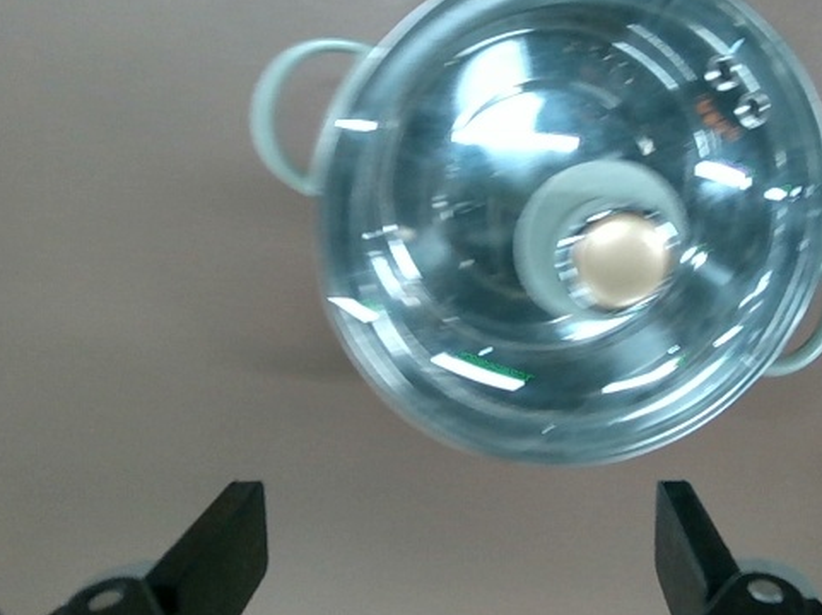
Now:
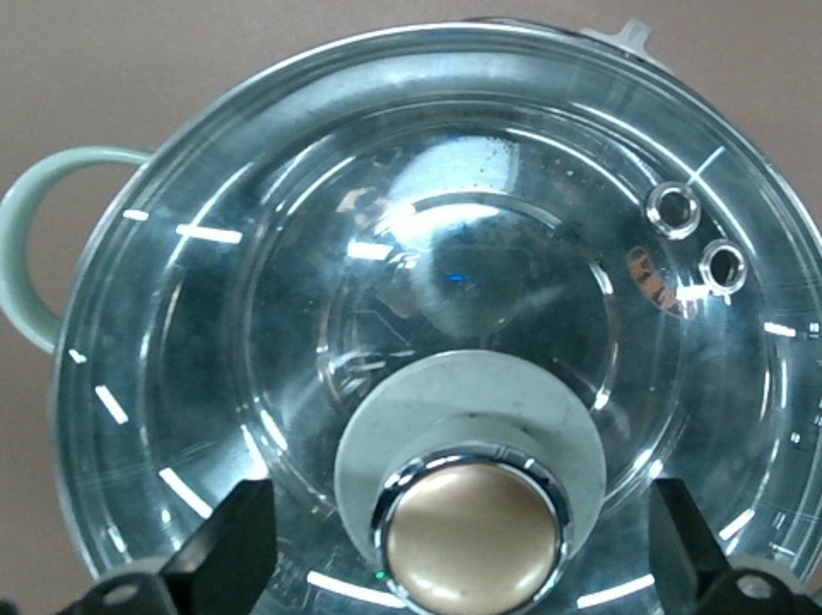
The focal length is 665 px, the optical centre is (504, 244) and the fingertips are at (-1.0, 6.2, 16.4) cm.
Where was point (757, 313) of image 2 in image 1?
[771, 140]
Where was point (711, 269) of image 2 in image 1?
[745, 110]
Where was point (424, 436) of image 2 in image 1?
[578, 211]
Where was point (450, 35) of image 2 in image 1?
out of view
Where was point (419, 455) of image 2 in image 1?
[578, 221]
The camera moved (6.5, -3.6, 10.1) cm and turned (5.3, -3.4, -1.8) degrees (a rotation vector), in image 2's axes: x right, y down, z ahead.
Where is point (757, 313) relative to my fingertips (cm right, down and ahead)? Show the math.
In image 1: (771, 140)
Lens distortion: small
With the camera's turn undone = (771, 140) rotated by (-5.3, 3.4, 1.8) degrees = (817, 210)
Shift in y = 210 - 313 = -103 px
Pixels from centre = 210 - 244 = -34 px
Depth = (focal length * move down - pixels from centre * move ahead) / shift = (665 * (-3.6) - (-34) * 10.1) / (-103) = (-2394 - (-343.4)) / (-103) = -2050.6 / (-103) = 19.9 cm
Right of the camera = (x - centre x) * depth / focal length = (757 - 504) * 19.9 / 665 = 7.6 cm
Down from the camera = (y - centre y) * depth / focal length = (313 - 244) * 19.9 / 665 = 2.1 cm
From the fingertips = (right, down, depth) - fingertips = (7.6, 2.1, 19.9) - (-1.0, 6.2, 16.4) = (8.6, -4.1, 3.5) cm
Between the fingers? no
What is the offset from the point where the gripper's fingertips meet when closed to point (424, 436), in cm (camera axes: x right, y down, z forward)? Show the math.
In image 1: (578, 211)
Lens distortion: small
With the camera's turn undone = (578, 211) rotated by (-5.3, 3.4, 1.8) degrees = (618, 276)
Shift in x = 618 - 424 = 194 px
Pixels from centre = 618 - 504 = 114 px
Depth = (focal length * move right - pixels from centre * move ahead) / shift = (665 * 6.5 - 114 * 10.1) / 194 = (4322.5 - 1151.4) / 194 = 3171.1 / 194 = 16.3 cm
Right of the camera = (x - centre x) * depth / focal length = (424 - 504) * 16.3 / 665 = -2.0 cm
Down from the camera = (y - centre y) * depth / focal length = (436 - 244) * 16.3 / 665 = 4.7 cm
From the fingertips = (right, down, depth) - fingertips = (-2.0, 4.7, 16.3) - (-1.0, 6.2, 16.4) = (-1.0, -1.5, -0.1) cm
Between the fingers? maybe
